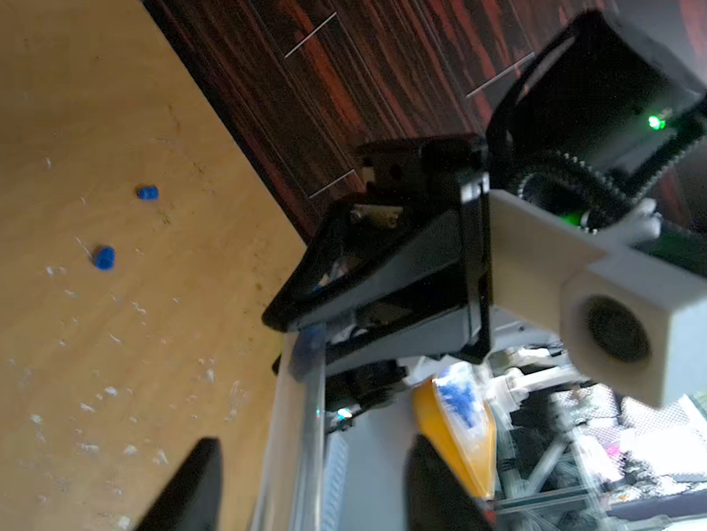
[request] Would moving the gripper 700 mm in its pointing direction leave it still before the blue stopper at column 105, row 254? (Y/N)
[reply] N
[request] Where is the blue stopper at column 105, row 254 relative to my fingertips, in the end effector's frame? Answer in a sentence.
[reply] It's 201 mm to the left, 104 mm down and 278 mm forward in the gripper's frame.
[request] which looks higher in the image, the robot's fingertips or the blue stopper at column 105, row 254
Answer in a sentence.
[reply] The blue stopper at column 105, row 254 is higher in the image.
